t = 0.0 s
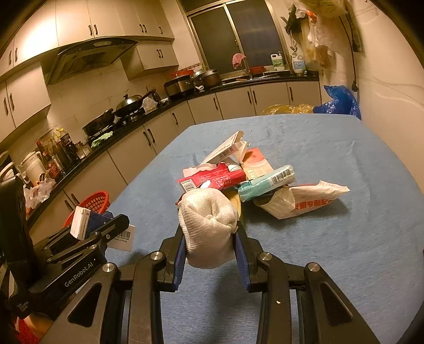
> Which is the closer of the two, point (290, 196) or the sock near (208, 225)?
Weighing point (290, 196) against the sock near (208, 225) for camera distance, the nearer is the sock near (208, 225).
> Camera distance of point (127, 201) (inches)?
Point (127, 201) sits 13.3 in from the camera.
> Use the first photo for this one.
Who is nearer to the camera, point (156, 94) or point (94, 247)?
In the depth comparison of point (156, 94) and point (94, 247), the closer one is point (94, 247).
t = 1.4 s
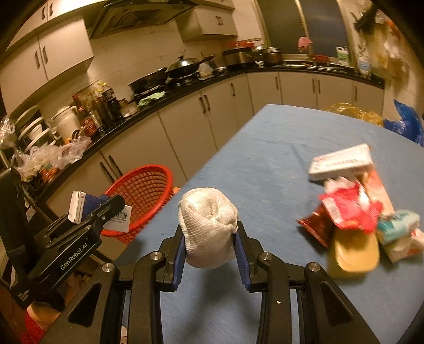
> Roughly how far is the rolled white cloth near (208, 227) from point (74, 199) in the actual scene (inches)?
The distance separating the rolled white cloth near (208, 227) and point (74, 199) is roughly 5.8 in.
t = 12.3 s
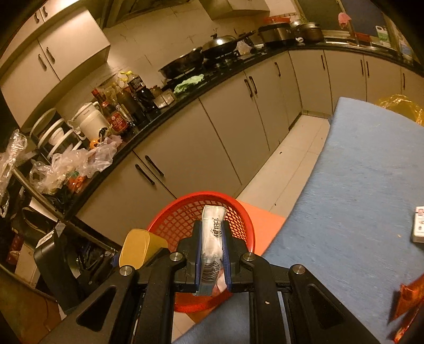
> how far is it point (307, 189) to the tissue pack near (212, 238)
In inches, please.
The direct distance between point (307, 189) and the tissue pack near (212, 238) works out to 6.8 in.
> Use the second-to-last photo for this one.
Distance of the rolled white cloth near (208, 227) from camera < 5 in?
yes
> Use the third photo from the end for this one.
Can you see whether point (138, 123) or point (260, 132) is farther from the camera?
Of point (138, 123) and point (260, 132), the camera is farther from point (138, 123).
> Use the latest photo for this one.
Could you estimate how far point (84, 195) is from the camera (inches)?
Point (84, 195) lies at roughly 20.4 in from the camera.
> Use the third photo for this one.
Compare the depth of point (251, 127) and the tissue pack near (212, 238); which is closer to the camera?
The nearer to the camera, of point (251, 127) and the tissue pack near (212, 238), is the tissue pack near (212, 238).
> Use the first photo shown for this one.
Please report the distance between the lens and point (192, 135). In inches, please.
Along the camera's viewing axis, point (192, 135) is 22.1 in out.
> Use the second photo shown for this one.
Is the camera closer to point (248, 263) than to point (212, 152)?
yes
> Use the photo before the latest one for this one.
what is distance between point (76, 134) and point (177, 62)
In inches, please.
The estimated distance from point (177, 62) to point (76, 134) is 39.8 in.
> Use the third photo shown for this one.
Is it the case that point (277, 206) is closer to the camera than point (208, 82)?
no
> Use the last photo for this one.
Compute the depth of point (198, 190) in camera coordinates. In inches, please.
The estimated depth of point (198, 190) from the camera is 35.3 in.
